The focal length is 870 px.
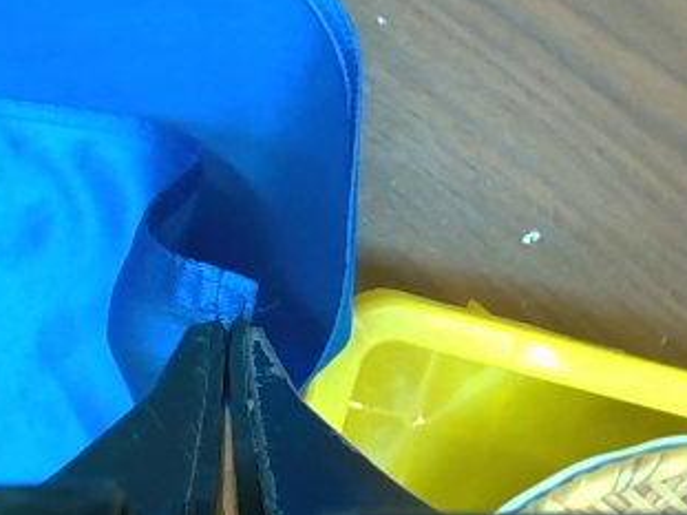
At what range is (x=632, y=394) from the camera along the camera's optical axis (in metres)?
0.24

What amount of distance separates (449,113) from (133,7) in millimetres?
106

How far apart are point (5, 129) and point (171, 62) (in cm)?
5.7

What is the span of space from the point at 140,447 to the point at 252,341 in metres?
0.04

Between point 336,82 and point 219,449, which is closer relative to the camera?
point 219,449

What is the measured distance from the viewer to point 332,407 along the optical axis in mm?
237

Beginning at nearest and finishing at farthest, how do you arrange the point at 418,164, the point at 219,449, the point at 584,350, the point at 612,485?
1. the point at 219,449
2. the point at 584,350
3. the point at 612,485
4. the point at 418,164

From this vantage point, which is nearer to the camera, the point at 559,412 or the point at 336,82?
the point at 336,82

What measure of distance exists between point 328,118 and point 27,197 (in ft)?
0.33

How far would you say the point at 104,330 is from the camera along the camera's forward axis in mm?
276

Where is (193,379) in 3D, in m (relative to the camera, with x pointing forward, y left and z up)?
(0.113, 0.020, -0.016)

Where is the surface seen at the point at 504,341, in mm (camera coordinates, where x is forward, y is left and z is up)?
(237, -42, -22)

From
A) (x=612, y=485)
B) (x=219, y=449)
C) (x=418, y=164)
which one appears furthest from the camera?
(x=418, y=164)

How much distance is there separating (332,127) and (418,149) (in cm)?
3.0

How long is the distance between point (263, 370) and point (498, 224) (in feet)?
0.61

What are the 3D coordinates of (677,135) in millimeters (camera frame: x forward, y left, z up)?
(295, -107, 40)

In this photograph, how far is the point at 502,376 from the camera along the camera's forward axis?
302 millimetres

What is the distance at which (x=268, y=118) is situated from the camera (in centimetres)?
27.5

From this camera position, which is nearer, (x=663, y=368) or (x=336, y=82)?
(x=663, y=368)

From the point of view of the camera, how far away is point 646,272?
0.990ft

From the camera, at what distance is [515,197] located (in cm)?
29.3

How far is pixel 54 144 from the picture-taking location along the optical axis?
10.54 inches

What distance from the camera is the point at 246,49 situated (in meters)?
0.27
